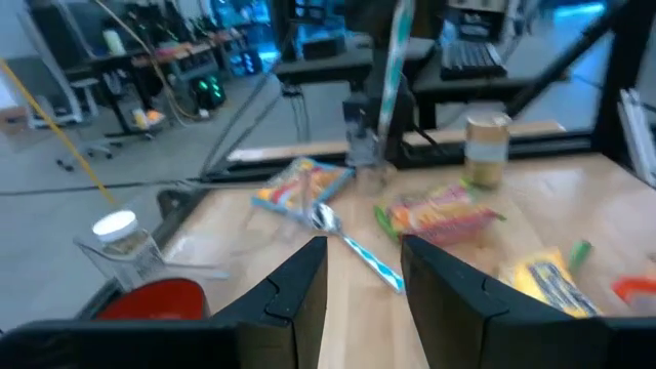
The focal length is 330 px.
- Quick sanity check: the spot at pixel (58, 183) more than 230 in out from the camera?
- No
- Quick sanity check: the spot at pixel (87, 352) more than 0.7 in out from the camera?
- Yes
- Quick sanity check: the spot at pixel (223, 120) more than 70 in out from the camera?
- Yes
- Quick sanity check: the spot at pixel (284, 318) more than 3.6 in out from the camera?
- No
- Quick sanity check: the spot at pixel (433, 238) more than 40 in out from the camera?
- No
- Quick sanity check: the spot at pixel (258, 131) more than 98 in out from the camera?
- Yes
